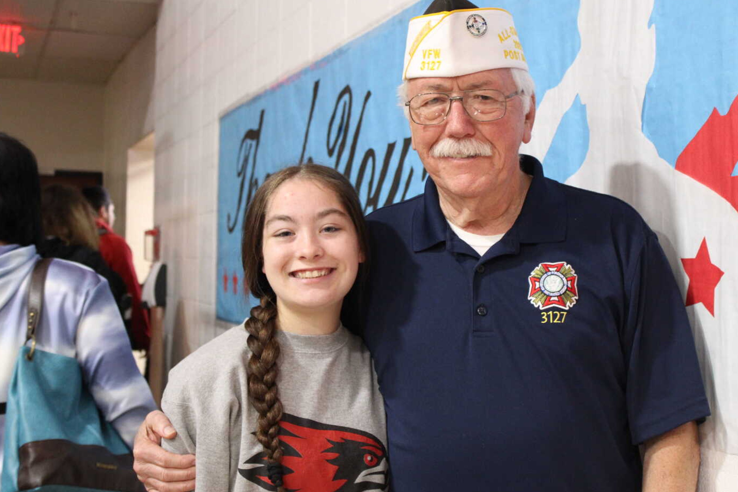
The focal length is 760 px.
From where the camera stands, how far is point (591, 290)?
1.17 m

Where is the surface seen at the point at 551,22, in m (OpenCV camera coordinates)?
(0.36, -0.44, 1.52)

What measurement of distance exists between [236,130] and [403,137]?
154cm

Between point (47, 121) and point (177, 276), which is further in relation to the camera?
point (47, 121)

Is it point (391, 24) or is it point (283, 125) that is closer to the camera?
point (391, 24)

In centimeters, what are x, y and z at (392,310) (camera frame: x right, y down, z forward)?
(4, 11, 131)

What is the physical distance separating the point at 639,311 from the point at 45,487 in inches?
42.6

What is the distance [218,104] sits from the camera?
3.83m

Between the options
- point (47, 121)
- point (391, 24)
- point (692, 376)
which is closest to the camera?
point (692, 376)

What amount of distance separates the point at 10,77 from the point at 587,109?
24.7ft

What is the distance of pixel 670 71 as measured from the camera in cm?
123

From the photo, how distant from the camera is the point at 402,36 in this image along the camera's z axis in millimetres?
2063

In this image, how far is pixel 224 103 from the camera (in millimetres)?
3707

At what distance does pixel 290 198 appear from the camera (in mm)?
1299

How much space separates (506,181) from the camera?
129cm

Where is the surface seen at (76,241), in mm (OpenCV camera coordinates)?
(-1275, -17, 3361)

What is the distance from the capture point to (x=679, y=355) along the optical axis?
3.65 ft

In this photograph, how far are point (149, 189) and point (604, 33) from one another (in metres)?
6.10

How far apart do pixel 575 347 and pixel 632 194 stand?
33cm

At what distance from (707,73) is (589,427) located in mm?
569

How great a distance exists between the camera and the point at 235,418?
120 cm

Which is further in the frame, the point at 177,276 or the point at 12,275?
the point at 177,276

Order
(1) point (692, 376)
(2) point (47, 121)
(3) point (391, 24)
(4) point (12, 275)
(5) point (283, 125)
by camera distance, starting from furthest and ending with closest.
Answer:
(2) point (47, 121)
(5) point (283, 125)
(3) point (391, 24)
(4) point (12, 275)
(1) point (692, 376)
